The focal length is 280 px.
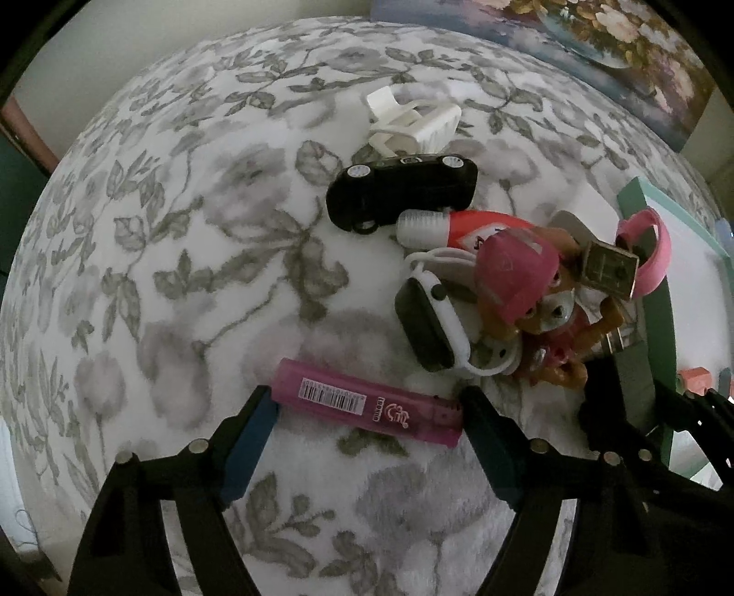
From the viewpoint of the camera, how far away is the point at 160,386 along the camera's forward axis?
11.6cm

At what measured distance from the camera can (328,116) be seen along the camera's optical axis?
156mm

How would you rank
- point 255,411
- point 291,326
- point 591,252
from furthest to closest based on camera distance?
point 291,326, point 255,411, point 591,252

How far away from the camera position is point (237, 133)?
15.6 cm

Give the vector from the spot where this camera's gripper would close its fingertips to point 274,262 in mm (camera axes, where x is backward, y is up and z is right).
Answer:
(-1, 61, -45)

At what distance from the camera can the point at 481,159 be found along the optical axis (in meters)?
0.149

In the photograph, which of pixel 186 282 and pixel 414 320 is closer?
pixel 414 320

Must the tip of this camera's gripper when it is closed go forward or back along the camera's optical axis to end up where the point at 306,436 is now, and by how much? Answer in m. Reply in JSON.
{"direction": "back", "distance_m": 0.018}

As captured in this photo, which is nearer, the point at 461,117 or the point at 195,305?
the point at 195,305

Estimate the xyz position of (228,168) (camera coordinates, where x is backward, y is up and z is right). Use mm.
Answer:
(-148, 95, -89)

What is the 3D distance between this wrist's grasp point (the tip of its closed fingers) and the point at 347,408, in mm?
27

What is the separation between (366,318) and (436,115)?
4.58 inches

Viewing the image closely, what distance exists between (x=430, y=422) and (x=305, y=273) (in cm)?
8.6

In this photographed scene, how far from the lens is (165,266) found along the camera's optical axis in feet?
0.436

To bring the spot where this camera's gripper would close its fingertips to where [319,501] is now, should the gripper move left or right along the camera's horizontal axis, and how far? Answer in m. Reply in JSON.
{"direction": "left", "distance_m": 0.021}

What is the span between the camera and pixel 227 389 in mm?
117

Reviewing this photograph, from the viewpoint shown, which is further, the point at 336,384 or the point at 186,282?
the point at 186,282

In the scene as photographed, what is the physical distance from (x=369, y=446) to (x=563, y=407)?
0.327ft

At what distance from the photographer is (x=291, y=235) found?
13.5cm

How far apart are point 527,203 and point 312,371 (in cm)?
15.2

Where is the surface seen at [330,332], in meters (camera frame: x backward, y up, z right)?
(-0.123, -0.008, -0.016)

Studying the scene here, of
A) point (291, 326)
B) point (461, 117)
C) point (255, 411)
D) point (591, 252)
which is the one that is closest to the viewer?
point (591, 252)

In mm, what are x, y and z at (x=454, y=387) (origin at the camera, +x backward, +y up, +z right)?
(-117, -32, 39)

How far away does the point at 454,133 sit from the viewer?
15.5 centimetres

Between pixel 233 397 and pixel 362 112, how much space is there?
0.193 metres

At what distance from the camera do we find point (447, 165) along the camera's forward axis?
4.25 inches

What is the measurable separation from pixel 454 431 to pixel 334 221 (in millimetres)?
106
